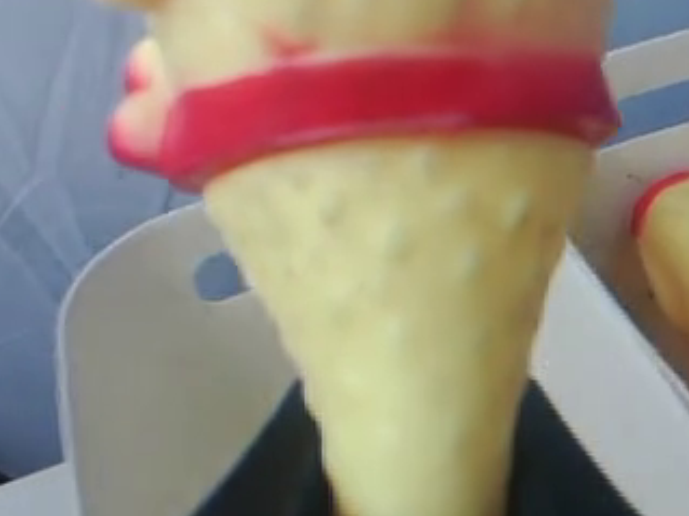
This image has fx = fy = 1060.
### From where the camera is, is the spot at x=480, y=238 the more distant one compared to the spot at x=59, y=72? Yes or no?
no

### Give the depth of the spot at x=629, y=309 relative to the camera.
49.8 centimetres

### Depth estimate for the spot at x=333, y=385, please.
9.2 centimetres

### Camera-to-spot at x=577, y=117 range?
8.9 centimetres

